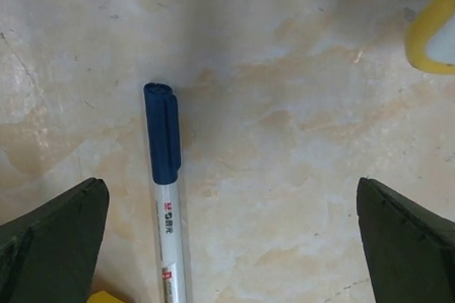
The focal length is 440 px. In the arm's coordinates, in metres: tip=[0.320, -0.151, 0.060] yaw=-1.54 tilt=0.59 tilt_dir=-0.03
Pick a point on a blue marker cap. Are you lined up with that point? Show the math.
Blue marker cap: at (161, 105)
Spot straight below the gripper: (226, 148)
Error right in the picture ≈ -0.025 m
Error up in the picture ≈ 0.022 m
Picture right, in the arm's axes = (cos(yaw), sin(yaw)) = (cos(-1.54), sin(-1.54)) = (0.031, -1.000)
Picture up, in the arm's axes = (-sin(yaw), cos(yaw)) = (1.000, 0.031)
Move = error right × picture right + error up × picture up = -0.025 × (0.031, -1.000) + 0.022 × (1.000, 0.031) = (0.021, 0.026) m
Goal = tip + move = (0.320, -0.151) + (0.021, 0.026) = (0.341, -0.125) m
Length of the move = √(0.021² + 0.026²) = 0.033 m
Lined up (within 0.02 m)? 0.033 ≥ 0.02, so no
